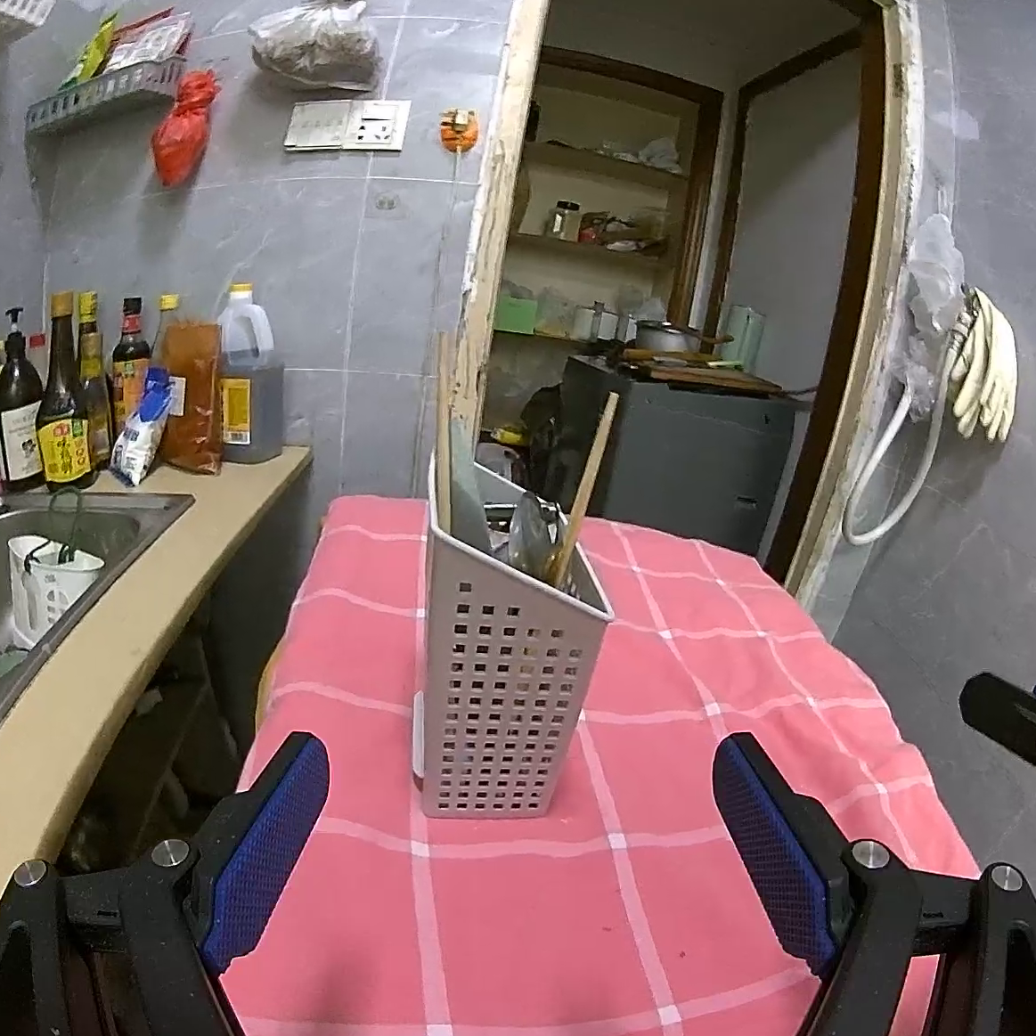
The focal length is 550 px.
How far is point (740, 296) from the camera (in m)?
1.50
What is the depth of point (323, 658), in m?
0.35
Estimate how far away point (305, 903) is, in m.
0.20
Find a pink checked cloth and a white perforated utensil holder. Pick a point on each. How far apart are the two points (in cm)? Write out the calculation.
Pink checked cloth: at (583, 974), depth ≈ 20.0 cm
White perforated utensil holder: at (509, 648), depth ≈ 21.7 cm
Offset across the image ≈ 15.2 cm
Depth offset = 21.7 - 20.0 = 1.7 cm
Total distance = sqrt(offset across the image^2 + depth offset^2) = sqrt(15.2^2 + 1.7^2) = 15.3 cm
